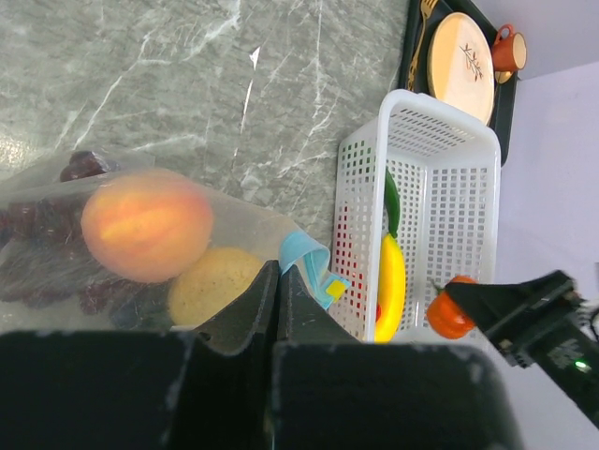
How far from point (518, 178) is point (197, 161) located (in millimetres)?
710

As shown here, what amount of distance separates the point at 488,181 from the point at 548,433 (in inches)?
19.51

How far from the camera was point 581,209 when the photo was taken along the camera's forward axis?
0.68 meters

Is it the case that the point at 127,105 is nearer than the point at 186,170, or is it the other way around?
the point at 127,105

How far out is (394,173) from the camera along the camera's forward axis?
1.745 ft

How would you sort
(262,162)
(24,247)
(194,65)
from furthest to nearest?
(262,162) → (194,65) → (24,247)

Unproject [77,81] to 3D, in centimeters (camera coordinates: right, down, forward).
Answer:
(-17.9, -11.8, 29.3)

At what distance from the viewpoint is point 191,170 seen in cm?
35.4

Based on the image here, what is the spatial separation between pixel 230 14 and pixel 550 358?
46.6cm

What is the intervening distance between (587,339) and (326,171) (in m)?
0.32

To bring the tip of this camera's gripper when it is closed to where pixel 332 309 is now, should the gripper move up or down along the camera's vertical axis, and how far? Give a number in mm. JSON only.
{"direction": "down", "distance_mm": 81}

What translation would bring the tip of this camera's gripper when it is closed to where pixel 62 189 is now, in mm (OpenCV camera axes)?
(-174, -46, 127)

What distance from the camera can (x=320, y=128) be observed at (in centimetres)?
45.1

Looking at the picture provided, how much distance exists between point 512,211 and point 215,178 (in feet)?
2.22

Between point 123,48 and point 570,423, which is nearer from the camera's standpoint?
point 123,48

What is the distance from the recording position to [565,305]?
0.35m

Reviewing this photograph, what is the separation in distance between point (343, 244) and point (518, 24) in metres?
0.58

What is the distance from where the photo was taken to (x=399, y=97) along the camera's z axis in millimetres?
375

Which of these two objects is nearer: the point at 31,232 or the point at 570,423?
the point at 31,232

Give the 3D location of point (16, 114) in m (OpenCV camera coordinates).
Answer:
(-0.211, -0.084, 0.271)

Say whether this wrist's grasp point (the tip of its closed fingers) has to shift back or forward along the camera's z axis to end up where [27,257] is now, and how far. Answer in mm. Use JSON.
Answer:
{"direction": "forward", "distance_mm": 118}

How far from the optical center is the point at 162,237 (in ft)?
0.78

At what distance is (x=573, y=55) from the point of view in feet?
2.31

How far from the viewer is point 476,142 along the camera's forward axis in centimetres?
50.3

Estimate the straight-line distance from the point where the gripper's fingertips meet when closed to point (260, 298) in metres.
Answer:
0.05

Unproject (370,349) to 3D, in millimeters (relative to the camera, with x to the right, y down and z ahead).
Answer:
(6, 11, 33)

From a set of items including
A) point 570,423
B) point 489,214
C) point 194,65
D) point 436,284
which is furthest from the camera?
point 570,423
